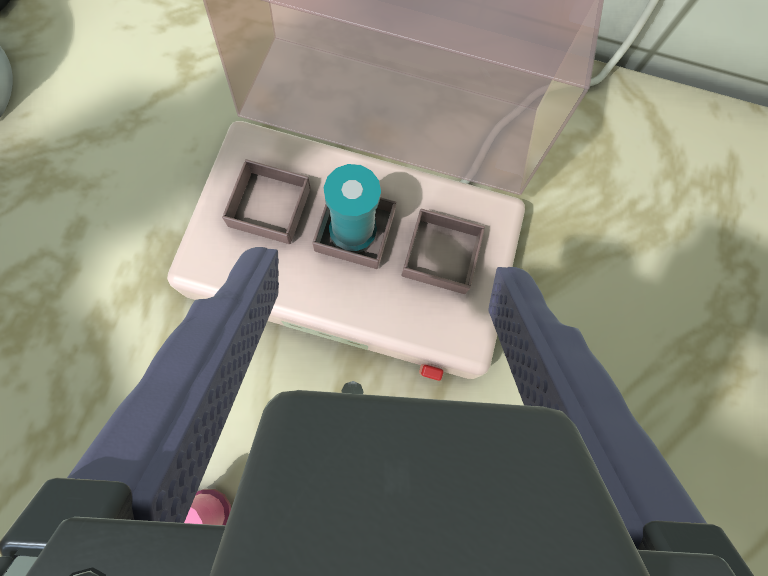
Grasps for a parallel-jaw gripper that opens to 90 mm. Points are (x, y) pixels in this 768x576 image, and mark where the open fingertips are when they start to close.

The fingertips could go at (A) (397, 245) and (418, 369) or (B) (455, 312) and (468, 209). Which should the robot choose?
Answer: B

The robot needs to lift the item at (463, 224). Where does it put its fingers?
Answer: [[434, 197], [452, 314]]

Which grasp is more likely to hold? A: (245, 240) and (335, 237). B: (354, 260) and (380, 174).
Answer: B

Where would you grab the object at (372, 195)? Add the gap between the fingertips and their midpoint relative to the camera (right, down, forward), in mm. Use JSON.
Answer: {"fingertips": [[309, 213], [396, 212]], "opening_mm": 53, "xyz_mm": [-19, -46, 307]}

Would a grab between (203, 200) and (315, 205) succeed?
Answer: No

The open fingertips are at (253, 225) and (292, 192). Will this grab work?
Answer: No

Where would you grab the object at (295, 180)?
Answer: [[247, 261], [294, 154]]

